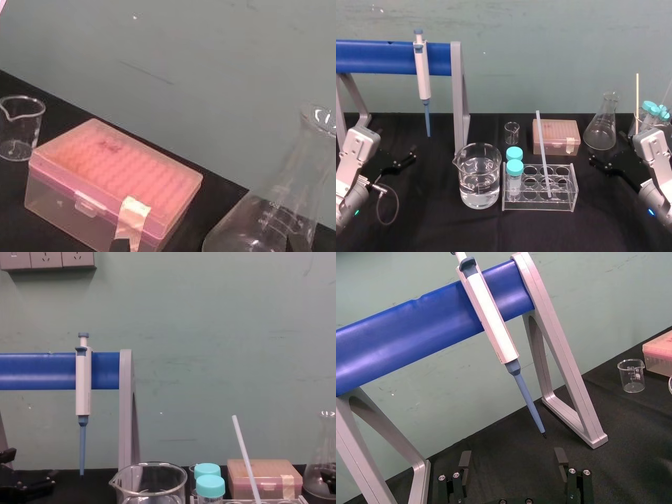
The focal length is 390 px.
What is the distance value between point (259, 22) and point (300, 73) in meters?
0.105

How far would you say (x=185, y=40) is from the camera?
2.189 ft

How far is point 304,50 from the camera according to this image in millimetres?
600

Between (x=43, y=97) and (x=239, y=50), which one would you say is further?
(x=239, y=50)

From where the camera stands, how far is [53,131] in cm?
41.7

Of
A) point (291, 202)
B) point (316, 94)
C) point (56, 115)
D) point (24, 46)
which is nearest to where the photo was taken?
point (291, 202)

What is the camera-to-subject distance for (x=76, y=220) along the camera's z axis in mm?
291

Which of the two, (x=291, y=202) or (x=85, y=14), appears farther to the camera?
(x=85, y=14)

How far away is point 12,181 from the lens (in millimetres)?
334

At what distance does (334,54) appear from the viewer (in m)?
0.586

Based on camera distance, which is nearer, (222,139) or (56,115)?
(56,115)

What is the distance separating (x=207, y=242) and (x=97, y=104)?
513 millimetres

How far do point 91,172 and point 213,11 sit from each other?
0.426m

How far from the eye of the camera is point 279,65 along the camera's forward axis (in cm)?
62.3

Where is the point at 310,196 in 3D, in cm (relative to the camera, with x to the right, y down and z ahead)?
(10.0, 4.9, 26.7)

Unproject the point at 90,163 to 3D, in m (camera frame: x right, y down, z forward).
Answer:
(-0.060, 0.028, 0.305)

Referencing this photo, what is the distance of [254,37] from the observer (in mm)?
622

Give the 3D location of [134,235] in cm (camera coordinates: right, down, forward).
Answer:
(-2.3, 7.6, 27.3)

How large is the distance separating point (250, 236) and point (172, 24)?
46.1 centimetres

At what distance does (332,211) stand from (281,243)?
0.456 meters

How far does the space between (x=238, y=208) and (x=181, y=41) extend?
42.6 centimetres

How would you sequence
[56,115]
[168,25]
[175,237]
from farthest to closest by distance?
[168,25]
[56,115]
[175,237]

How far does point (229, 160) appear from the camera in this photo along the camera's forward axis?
71.7cm
